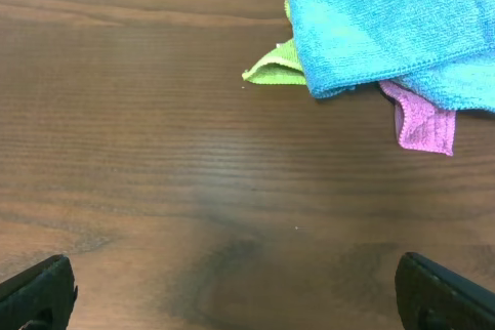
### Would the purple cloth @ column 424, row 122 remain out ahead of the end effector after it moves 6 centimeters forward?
Yes.

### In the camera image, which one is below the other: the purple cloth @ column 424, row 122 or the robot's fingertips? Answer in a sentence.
In the camera image, the robot's fingertips are below the purple cloth @ column 424, row 122.

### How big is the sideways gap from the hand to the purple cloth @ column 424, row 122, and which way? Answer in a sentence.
Measured sideways from the fingers, the position of the purple cloth @ column 424, row 122 is 13.0 centimeters right.

